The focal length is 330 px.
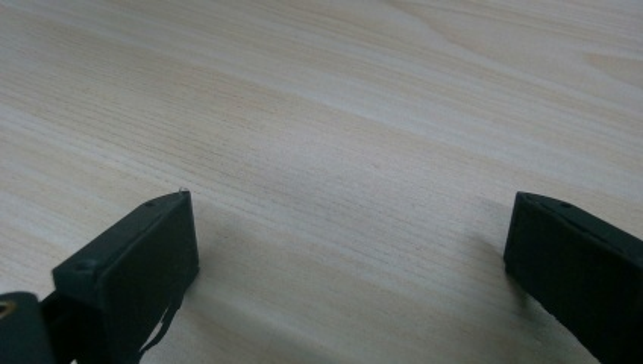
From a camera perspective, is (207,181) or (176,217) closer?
(176,217)

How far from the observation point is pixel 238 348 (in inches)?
3.43

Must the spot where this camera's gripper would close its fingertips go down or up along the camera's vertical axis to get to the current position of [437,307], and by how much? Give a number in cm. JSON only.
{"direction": "down", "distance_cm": 2.8}

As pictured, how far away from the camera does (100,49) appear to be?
140mm

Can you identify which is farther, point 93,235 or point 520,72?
point 520,72

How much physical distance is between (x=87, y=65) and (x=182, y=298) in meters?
0.109

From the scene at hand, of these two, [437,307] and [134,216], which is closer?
[134,216]

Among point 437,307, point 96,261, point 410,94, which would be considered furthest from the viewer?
point 410,94

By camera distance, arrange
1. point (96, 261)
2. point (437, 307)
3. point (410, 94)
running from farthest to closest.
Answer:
point (410, 94) → point (437, 307) → point (96, 261)

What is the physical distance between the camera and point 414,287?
0.094 m

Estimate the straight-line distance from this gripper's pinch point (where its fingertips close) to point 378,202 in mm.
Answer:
11

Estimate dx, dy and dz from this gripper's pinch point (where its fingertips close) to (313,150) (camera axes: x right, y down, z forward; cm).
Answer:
(-1.2, -1.7, 0.4)

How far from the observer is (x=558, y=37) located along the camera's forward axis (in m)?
0.143

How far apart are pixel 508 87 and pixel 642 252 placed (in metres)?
0.088

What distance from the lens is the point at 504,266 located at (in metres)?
0.097

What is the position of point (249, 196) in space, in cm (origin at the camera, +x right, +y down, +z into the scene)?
(-2.3, 0.5, 10.8)

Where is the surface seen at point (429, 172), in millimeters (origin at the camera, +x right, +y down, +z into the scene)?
(37, -3, 112)

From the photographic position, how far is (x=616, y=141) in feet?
0.384

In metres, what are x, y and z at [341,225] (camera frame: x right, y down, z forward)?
(0.007, 0.014, 0.103)

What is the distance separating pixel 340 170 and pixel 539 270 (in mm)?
62

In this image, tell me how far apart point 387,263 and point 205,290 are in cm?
5.3

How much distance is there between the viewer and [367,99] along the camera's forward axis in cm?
12.7

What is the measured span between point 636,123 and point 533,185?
0.052m

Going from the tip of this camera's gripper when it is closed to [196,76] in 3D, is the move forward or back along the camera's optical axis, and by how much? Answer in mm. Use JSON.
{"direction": "forward", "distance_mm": 20}

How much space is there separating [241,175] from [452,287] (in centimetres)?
7.4

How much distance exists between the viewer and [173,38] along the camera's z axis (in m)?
0.143

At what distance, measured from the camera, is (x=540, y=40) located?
0.142 meters
